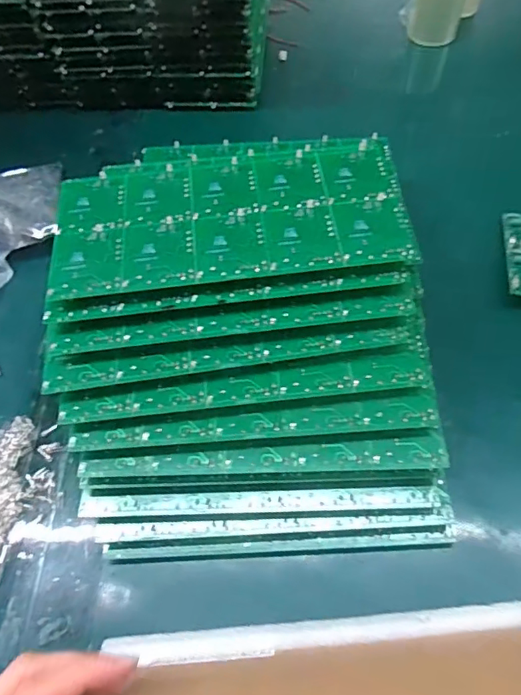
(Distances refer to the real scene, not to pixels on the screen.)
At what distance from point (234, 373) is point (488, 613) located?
0.203 metres

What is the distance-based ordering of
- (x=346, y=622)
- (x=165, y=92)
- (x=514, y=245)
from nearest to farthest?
(x=346, y=622)
(x=514, y=245)
(x=165, y=92)

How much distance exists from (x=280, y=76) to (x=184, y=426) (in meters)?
0.496

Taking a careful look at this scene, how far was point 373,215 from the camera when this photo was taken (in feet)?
1.095

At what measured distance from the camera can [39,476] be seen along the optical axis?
14.47 inches

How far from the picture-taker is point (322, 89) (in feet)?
2.040

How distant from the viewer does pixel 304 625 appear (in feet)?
0.985

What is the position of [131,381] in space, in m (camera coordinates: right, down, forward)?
(-0.080, 0.021, 0.317)

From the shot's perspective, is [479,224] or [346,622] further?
[479,224]

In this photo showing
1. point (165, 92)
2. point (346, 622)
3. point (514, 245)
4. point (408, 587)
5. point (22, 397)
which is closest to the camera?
point (346, 622)

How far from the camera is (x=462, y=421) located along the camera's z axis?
1.234 feet

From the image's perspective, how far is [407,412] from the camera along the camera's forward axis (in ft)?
1.046

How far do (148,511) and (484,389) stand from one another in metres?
0.261

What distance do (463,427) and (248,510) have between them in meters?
0.168

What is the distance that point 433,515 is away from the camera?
0.328 m

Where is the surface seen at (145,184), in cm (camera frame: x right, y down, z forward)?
(-8.0, -11.4, 36.0)

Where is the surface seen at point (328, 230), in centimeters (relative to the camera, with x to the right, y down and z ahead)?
(4.3, -7.5, 32.9)

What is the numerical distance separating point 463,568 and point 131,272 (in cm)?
28.2

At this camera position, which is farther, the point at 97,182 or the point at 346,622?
the point at 97,182

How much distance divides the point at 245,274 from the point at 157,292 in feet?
0.186

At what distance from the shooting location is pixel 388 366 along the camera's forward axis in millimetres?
324

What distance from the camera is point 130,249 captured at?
0.328 metres

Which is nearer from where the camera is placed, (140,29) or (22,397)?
(22,397)
